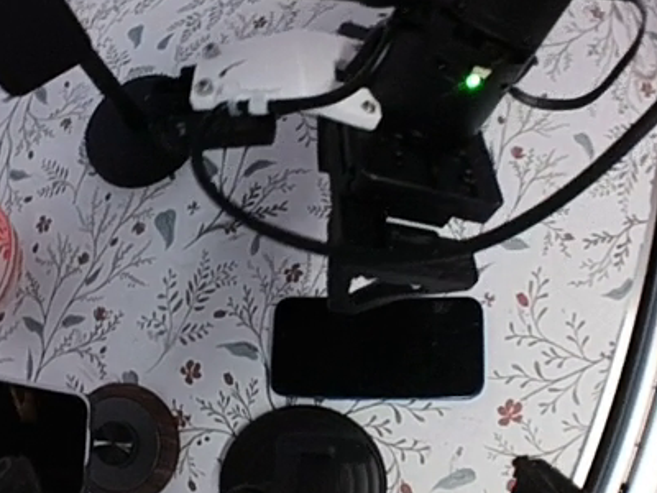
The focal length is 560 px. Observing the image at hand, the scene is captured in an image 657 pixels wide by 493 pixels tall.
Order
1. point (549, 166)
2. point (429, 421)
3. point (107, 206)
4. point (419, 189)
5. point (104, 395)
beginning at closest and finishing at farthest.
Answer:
point (419, 189) → point (429, 421) → point (104, 395) → point (549, 166) → point (107, 206)

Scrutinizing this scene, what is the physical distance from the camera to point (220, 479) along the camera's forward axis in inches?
14.08

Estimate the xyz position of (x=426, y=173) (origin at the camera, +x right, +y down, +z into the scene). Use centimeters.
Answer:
(3.8, -2.8, 21.3)

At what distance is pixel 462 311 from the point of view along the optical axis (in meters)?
0.380

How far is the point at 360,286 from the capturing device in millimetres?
275

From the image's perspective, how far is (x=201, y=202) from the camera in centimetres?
44.4

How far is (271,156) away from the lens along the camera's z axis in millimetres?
450

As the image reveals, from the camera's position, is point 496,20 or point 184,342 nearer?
point 496,20

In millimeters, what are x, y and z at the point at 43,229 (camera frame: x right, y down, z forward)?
(-254, -13, 456)

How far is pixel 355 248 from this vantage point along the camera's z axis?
209 mm

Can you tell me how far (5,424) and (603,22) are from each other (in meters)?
0.573

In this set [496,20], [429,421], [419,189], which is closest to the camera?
[496,20]

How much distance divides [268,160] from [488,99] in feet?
0.882

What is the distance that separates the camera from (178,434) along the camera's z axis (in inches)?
14.91

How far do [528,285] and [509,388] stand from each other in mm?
75

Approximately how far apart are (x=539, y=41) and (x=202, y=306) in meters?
0.310

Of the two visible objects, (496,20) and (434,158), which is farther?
(434,158)

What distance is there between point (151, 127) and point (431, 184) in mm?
323

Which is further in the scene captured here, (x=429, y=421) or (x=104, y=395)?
(x=104, y=395)

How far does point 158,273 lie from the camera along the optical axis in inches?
16.80

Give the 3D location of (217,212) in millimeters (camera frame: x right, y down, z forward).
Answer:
(-88, -27, 439)

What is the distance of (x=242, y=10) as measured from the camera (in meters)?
0.513

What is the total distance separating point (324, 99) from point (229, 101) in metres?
0.036
